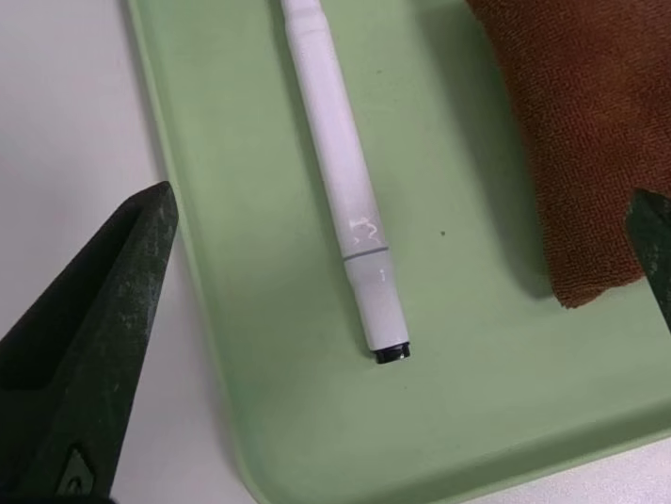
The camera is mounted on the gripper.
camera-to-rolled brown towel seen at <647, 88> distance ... 17.4 cm
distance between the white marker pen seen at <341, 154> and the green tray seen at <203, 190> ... 5.1 cm
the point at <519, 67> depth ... 18.8 cm
